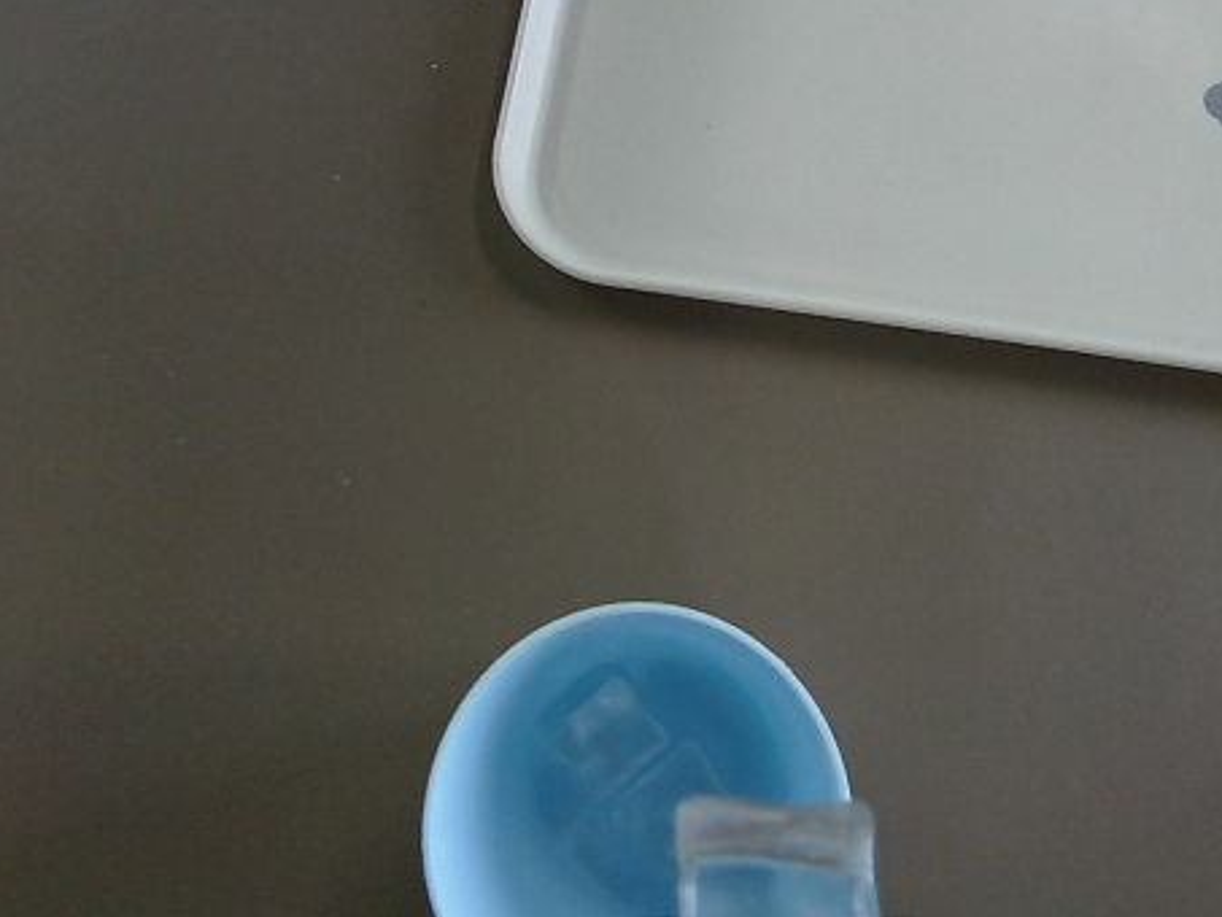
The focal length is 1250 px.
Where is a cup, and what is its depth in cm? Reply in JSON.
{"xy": [629, 707], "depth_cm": 29.8}
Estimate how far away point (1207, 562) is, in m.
0.313
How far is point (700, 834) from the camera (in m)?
0.155
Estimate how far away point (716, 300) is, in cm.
33.1
